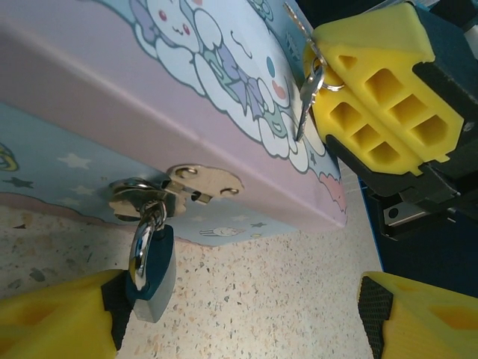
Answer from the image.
A robot computes the horizontal offset from the padlock at column 154, row 273 to the key at column 308, row 93 in image pixels, with x increasing rightward. Is that offset positive or negative? Positive.
If you swept your eyes up from the bottom edge of the picture, which of the key at column 308, row 93 or the padlock at column 154, row 273 would you come to first? The padlock.
Which way would you flick the key at column 308, row 93, left or right from the camera's view, to widen its gap to the padlock at column 154, row 273? Right.
